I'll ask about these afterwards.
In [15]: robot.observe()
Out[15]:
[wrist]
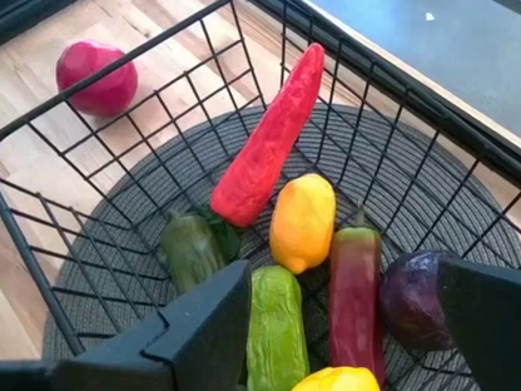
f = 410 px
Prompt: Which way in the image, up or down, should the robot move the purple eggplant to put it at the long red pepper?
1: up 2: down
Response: 1

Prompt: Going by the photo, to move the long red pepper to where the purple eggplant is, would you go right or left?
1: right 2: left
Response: 1

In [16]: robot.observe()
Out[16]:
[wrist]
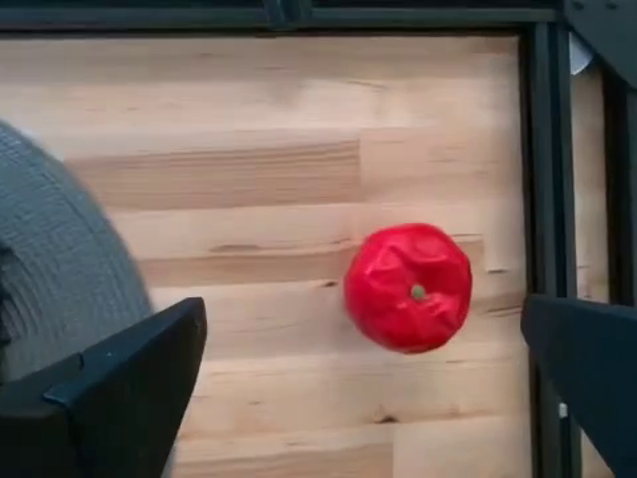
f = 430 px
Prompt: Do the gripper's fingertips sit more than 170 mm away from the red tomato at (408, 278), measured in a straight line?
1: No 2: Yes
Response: 1

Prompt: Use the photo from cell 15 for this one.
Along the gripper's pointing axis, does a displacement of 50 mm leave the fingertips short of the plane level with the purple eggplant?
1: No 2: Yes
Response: 2

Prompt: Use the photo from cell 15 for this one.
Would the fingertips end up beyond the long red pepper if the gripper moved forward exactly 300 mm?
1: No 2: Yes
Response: 2

